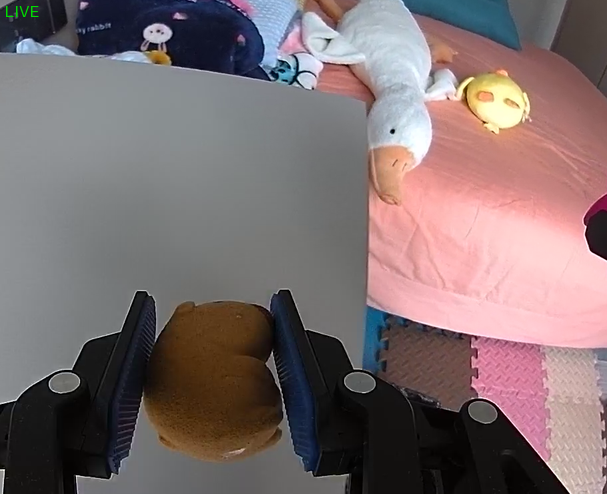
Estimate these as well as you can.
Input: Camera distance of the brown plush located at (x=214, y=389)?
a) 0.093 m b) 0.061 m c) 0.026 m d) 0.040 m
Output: a
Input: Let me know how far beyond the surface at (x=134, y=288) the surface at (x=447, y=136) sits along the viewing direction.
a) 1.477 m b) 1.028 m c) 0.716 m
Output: c
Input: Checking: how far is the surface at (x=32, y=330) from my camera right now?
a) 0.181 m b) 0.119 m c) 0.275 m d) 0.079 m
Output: a
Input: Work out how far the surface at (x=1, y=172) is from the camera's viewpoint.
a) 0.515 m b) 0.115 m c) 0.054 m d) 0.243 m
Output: d
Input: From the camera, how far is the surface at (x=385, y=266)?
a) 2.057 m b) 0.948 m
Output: b
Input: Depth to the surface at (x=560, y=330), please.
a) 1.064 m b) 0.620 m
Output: a
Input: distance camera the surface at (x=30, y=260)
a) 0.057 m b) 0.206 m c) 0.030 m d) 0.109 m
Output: b
